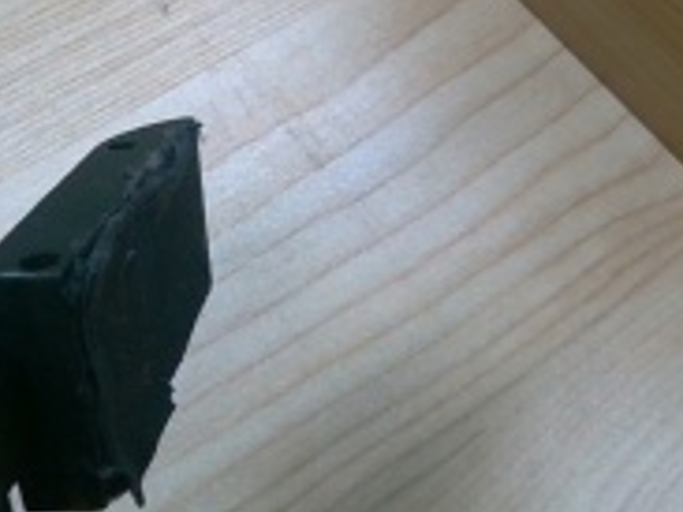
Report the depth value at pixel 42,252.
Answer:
7.5 cm, roughly.
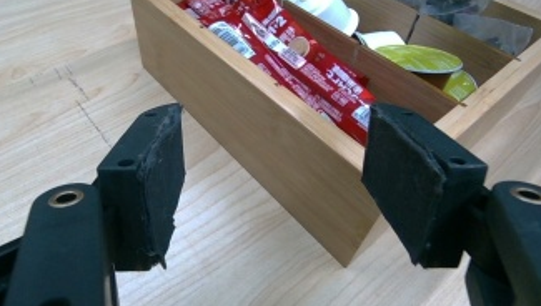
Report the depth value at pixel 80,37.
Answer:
32.1 cm, roughly.
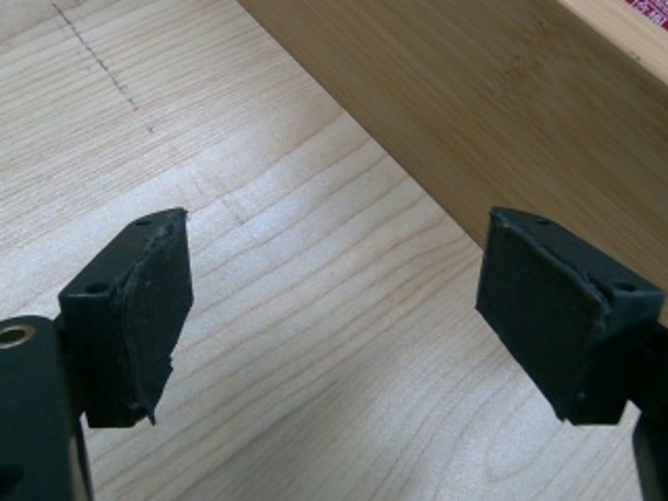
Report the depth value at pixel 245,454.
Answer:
11.5 cm, roughly.
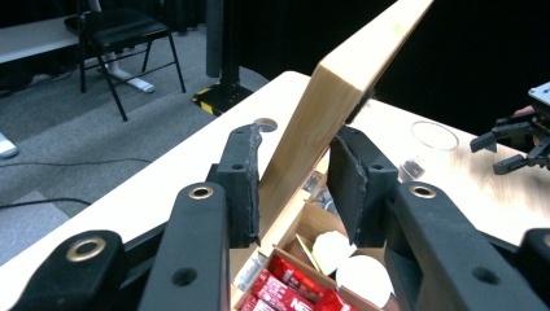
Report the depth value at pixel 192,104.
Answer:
169.7 cm, roughly.
